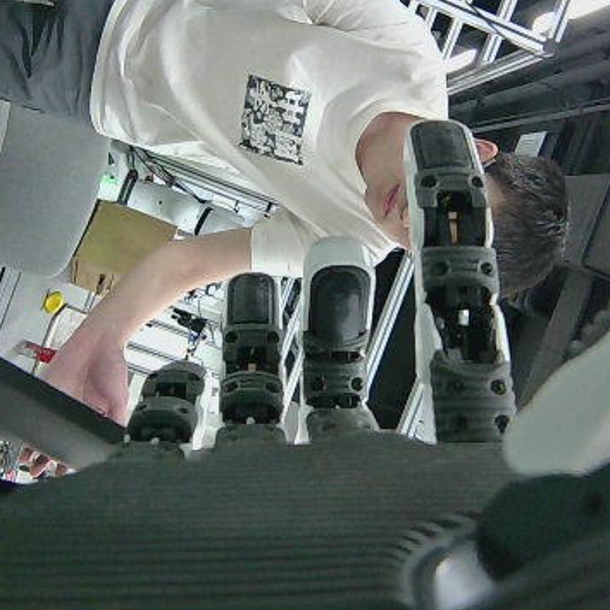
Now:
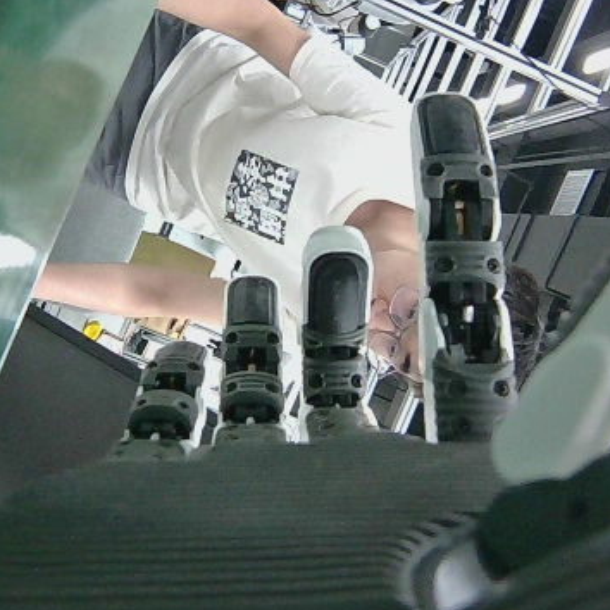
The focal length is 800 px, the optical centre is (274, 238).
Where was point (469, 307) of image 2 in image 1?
moved
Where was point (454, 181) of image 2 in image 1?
moved
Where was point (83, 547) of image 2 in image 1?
on the gripper
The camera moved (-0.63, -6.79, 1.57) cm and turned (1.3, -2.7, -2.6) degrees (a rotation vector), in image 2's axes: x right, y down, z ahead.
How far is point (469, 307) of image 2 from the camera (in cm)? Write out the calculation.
Same point in image 1: it moved, so can't triangulate
Depth ≈ 18.8 cm
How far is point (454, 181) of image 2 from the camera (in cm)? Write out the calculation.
Same point in image 1: it moved, so can't triangulate
Depth ≈ 18.9 cm
